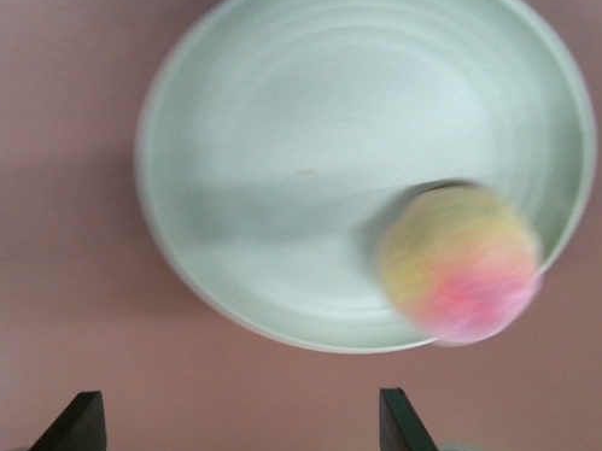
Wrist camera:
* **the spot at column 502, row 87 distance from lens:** 23 centimeters
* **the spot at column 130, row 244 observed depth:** 31 centimeters
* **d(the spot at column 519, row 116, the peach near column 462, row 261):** 8 centimeters
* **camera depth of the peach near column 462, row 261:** 21 centimeters
